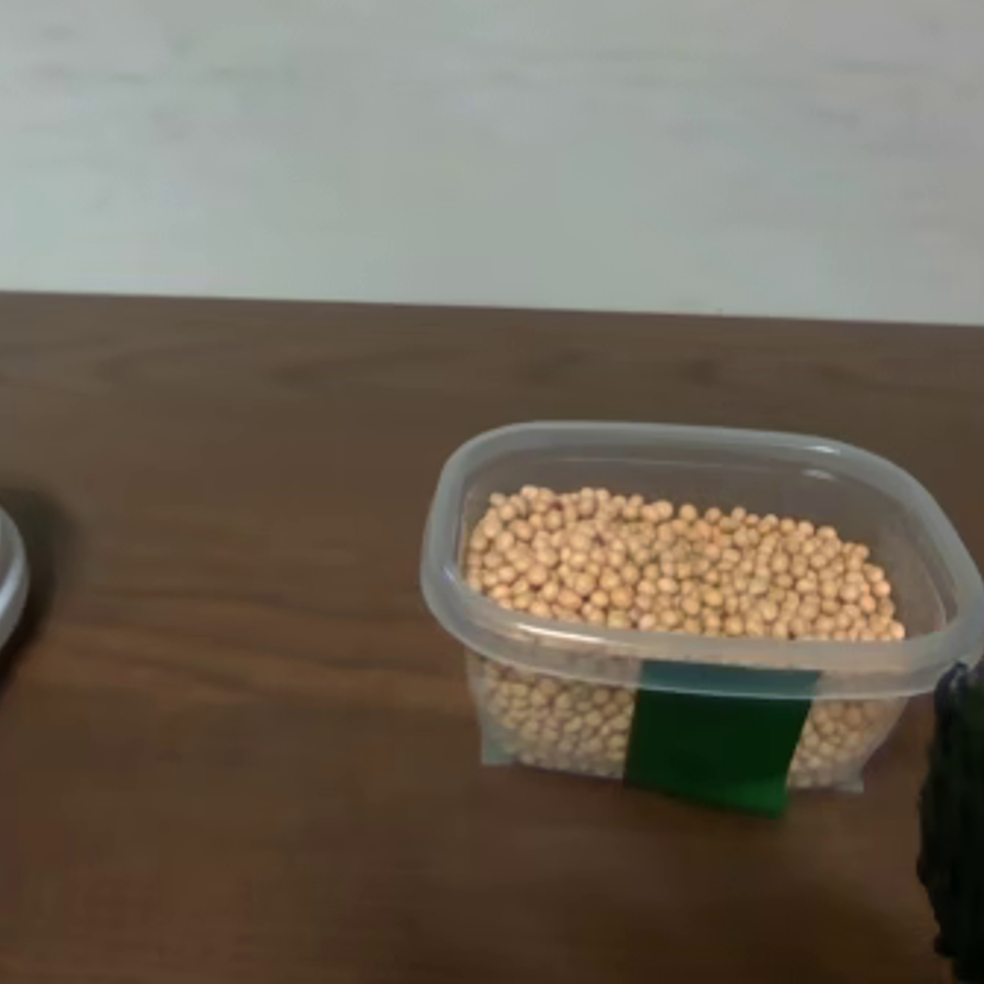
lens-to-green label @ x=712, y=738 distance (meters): 0.270
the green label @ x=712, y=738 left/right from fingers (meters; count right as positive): 0.079
